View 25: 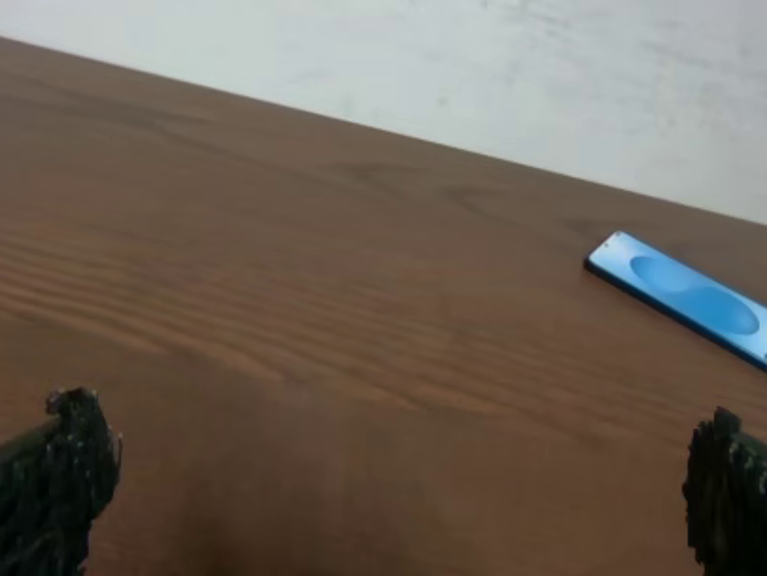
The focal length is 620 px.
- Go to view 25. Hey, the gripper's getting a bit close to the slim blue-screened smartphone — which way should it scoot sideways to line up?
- right
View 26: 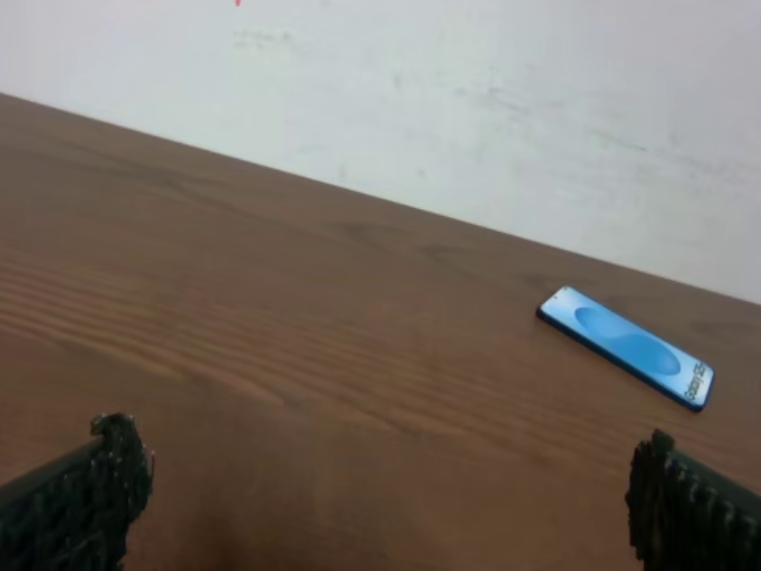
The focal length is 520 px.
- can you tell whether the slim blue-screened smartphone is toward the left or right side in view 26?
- right
